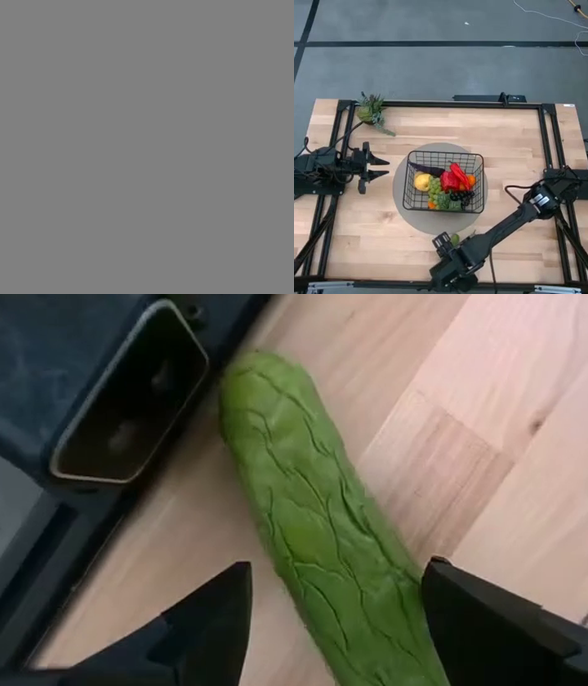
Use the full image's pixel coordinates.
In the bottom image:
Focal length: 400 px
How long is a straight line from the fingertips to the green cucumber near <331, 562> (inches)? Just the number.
0.4
